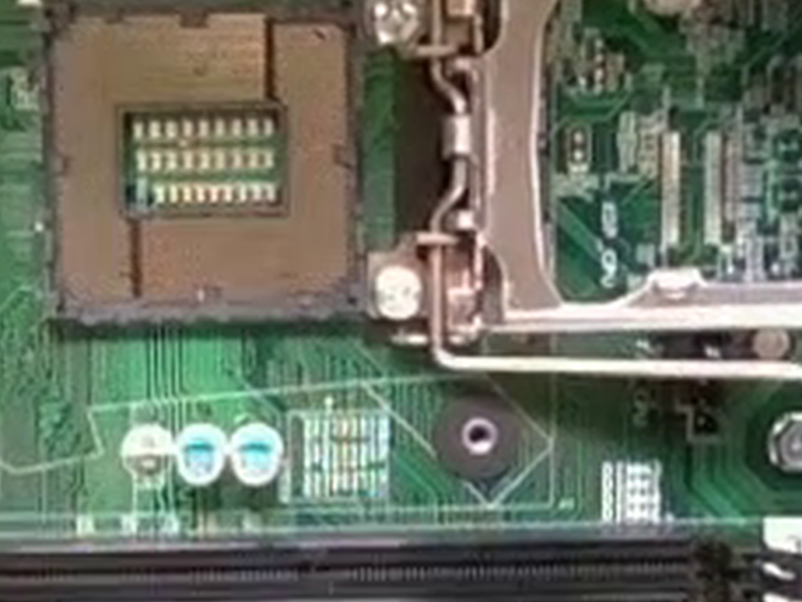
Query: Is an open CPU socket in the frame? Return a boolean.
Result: true
